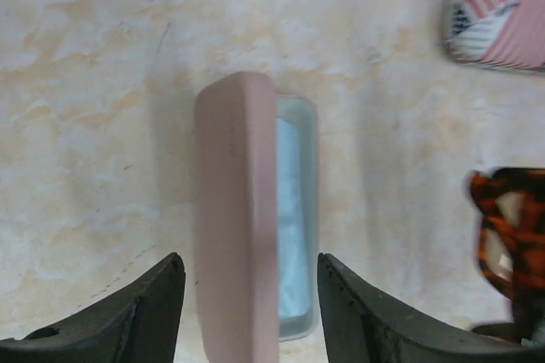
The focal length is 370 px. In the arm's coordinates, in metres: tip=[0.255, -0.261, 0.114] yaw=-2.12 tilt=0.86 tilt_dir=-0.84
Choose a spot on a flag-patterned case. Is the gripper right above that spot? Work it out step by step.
Flag-patterned case: pixel (496, 25)
Where the gripper would land: (237, 255)
Error right in the picture ≈ 0.193 m
Error up in the picture ≈ 0.141 m
Picture right, in the arm's axes = (cos(yaw), sin(yaw)) = (cos(-2.12), sin(-2.12)) = (-0.522, -0.853)
Picture up, in the arm's axes = (-sin(yaw), cos(yaw)) = (0.853, -0.522)
Move = error right × picture right + error up × picture up = 0.193 × (-0.522, -0.853) + 0.141 × (0.853, -0.522) = (0.020, -0.238) m
New position = tip + move = (0.255, -0.261) + (0.020, -0.238) = (0.275, -0.499) m
Length of the move = √(0.020² + (-0.238)²) = 0.239 m
Lined up (within 0.02 m)? 0.239 ≥ 0.02, so no
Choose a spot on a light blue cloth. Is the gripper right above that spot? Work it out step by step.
Light blue cloth: pixel (295, 298)
Where the gripper would land: (237, 255)
Error right in the picture ≈ 0.064 m
Error up in the picture ≈ -0.047 m
Picture right, in the arm's axes = (cos(yaw), sin(yaw)) = (cos(-2.12), sin(-2.12)) = (-0.522, -0.853)
Picture up, in the arm's axes = (-sin(yaw), cos(yaw)) = (0.853, -0.522)
Move = error right × picture right + error up × picture up = 0.064 × (-0.522, -0.853) + (-0.047) × (0.853, -0.522) = (-0.073, -0.030) m
New position = tip + move = (0.255, -0.261) + (-0.073, -0.030) = (0.182, -0.291) m
Length of the move = √((-0.073)² + (-0.030)²) = 0.079 m
Lined up (within 0.02 m)? 0.079 ≥ 0.02, so no
